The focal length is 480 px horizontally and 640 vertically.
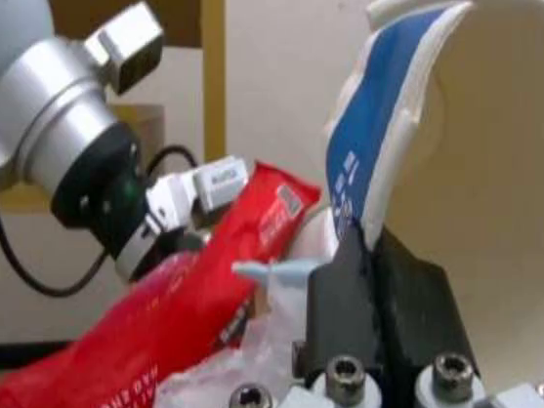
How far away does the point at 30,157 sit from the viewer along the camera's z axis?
1.001ft

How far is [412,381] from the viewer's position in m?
0.091

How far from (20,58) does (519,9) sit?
27.5 centimetres

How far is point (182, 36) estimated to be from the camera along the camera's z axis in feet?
2.814

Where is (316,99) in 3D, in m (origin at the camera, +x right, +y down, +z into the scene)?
(0.119, -0.201, 1.235)

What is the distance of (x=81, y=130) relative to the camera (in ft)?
0.988

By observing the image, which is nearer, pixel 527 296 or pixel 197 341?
pixel 527 296

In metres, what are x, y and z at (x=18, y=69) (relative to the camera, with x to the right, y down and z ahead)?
(-0.148, -0.058, 0.301)

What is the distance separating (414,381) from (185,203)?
0.247m

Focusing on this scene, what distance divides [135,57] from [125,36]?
0.037 feet

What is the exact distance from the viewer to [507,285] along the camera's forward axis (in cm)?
19.5

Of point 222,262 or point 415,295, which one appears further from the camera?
point 222,262

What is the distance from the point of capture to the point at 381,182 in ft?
0.428

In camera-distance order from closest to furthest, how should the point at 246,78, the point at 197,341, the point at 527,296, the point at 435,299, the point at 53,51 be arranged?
the point at 435,299 → the point at 527,296 → the point at 197,341 → the point at 53,51 → the point at 246,78

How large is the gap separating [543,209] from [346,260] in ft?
0.366

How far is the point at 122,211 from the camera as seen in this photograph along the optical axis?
1.011 ft

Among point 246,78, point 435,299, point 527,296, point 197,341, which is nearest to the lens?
point 435,299

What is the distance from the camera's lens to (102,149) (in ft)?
0.991

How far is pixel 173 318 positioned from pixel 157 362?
18mm

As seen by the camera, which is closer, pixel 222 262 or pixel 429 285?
pixel 429 285

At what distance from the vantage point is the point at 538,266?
19.1 cm

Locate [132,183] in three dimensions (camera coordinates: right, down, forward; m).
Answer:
(-0.087, -0.009, 0.312)
